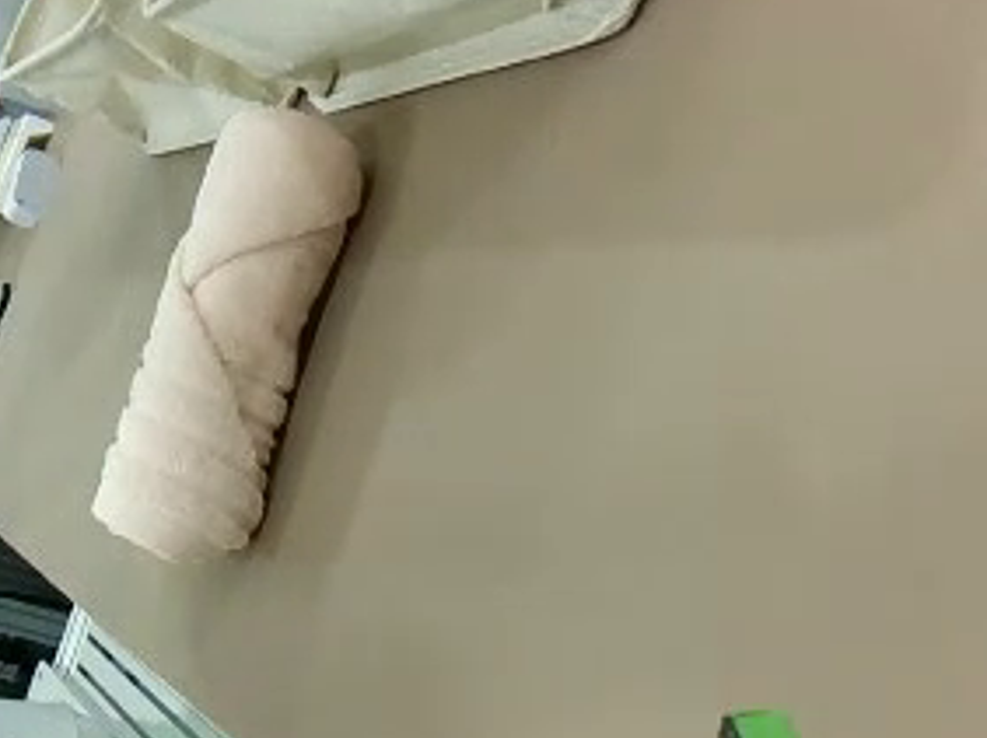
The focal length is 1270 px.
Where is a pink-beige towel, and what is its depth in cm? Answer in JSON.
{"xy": [225, 344], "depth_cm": 56.9}
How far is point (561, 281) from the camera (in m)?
0.455
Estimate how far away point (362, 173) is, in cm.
60.2
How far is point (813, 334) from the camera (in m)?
0.345
